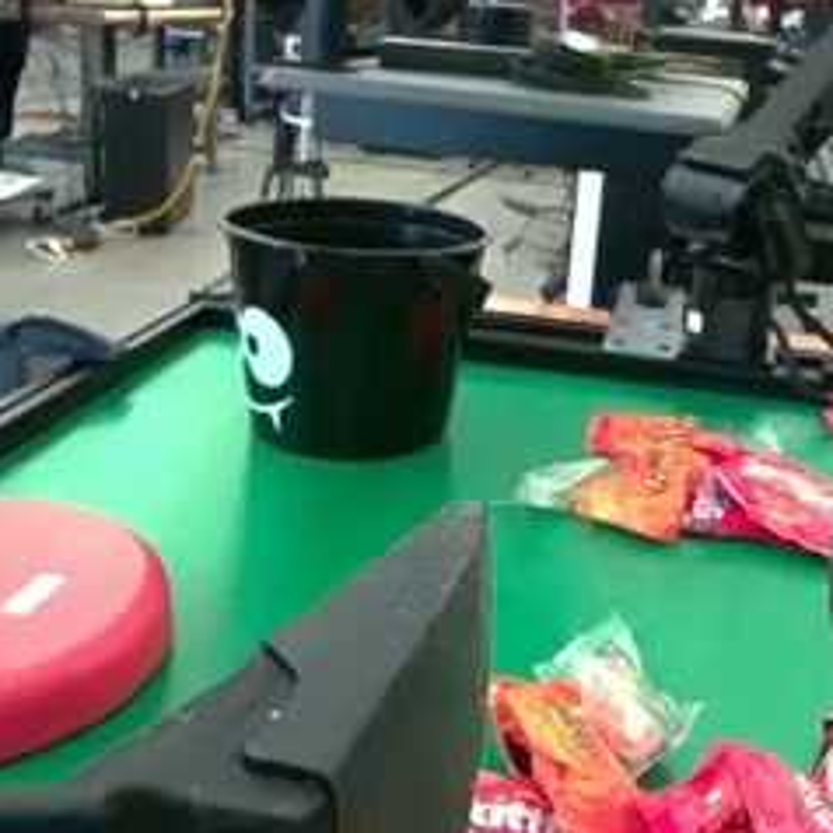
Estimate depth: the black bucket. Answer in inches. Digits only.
22.1
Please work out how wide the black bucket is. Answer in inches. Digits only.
4.5
